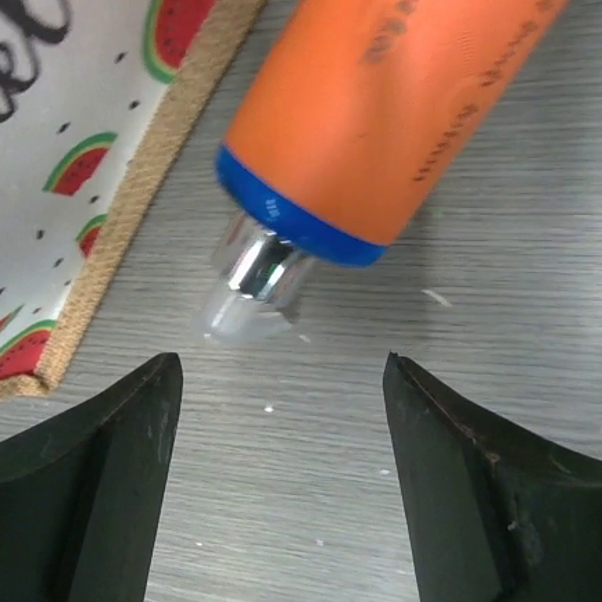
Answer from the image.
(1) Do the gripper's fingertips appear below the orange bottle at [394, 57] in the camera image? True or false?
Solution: true
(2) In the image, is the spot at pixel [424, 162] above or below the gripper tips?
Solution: above
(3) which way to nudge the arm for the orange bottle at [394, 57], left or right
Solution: right
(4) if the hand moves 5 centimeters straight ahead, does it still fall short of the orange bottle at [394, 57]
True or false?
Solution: false
